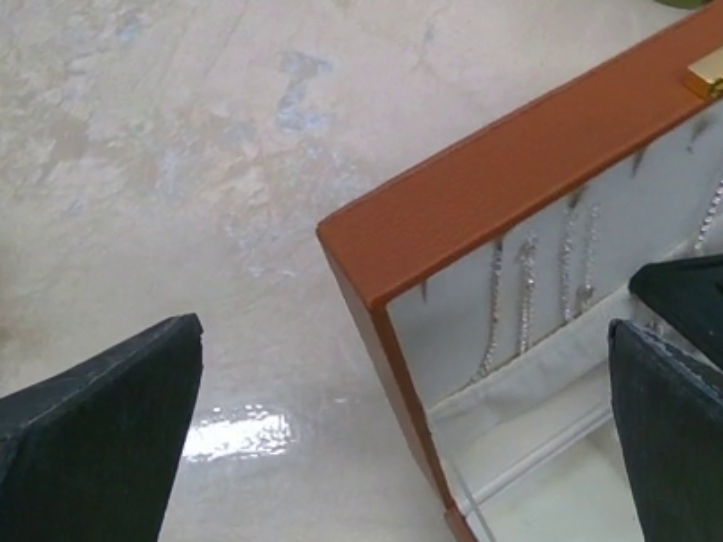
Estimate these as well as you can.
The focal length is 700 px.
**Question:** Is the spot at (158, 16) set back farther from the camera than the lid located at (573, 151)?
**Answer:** yes

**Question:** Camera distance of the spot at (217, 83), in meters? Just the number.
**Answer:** 0.426

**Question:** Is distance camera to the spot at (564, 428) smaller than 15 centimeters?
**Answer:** no

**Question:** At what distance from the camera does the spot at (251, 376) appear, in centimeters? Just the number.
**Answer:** 37.0

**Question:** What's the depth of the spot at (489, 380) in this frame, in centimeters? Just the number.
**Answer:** 26.4

